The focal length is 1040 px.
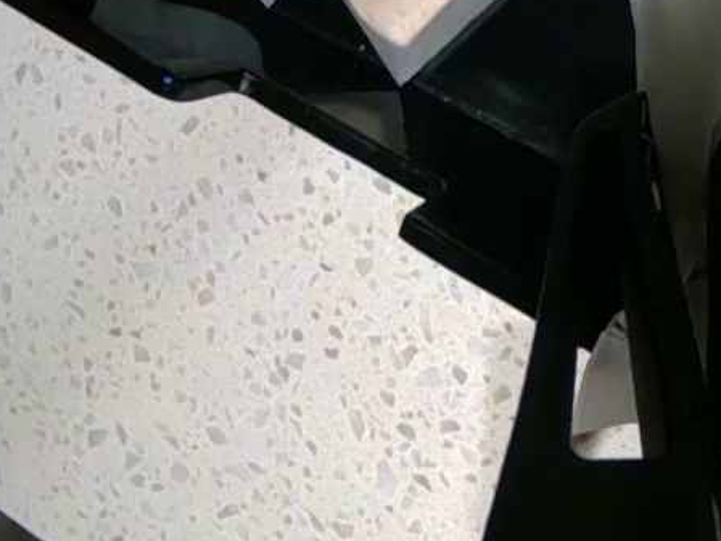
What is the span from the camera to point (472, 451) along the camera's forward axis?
0.233 m

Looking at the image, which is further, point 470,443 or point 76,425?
point 76,425

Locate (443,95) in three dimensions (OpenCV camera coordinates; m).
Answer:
(0.015, -0.033, 0.194)

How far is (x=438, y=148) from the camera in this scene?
18.0 centimetres

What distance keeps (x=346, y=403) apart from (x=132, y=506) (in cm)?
7.9

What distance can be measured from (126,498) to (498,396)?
11.8cm

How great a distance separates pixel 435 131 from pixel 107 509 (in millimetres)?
165

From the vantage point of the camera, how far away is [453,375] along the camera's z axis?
23.0 centimetres

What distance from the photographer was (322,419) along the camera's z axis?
25.3 centimetres

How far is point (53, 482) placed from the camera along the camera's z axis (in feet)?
1.019

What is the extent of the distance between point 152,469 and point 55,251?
0.197 feet

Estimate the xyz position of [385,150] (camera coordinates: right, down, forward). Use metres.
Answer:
(0.004, -0.020, 0.172)

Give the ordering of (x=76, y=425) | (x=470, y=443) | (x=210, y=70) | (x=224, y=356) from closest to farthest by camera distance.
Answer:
(x=210, y=70), (x=470, y=443), (x=224, y=356), (x=76, y=425)

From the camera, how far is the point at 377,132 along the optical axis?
7.05 inches

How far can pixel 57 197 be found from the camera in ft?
0.907

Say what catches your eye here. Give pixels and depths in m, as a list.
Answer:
- speckled counter [102,266]: 0.276 m

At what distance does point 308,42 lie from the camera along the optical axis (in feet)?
0.646
